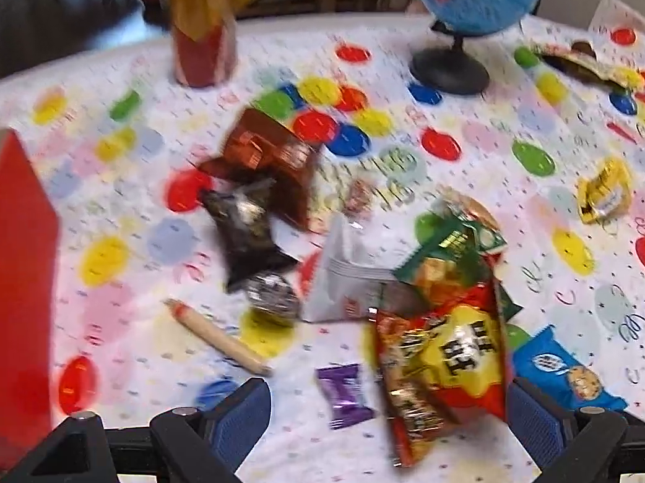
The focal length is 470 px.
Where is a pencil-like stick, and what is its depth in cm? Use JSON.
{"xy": [218, 336], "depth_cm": 28.4}
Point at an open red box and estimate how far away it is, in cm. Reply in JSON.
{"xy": [17, 296], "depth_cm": 22.2}
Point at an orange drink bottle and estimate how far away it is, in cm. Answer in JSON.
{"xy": [202, 18], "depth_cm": 37.0}
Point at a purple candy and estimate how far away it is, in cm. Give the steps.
Position in the image: (341, 395)
Opposite edges: (335, 364), (354, 424)
Size in the image = sqrt((354 - 335)^2 + (424 - 364)^2) = 63 px
Real size: about 4.0 cm
Distance from the camera = focal length * real size / size in the image = 470 * 4.0 / 63 = 29.8 cm
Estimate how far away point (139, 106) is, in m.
0.408
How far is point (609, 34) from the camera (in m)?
0.615
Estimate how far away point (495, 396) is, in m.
0.237
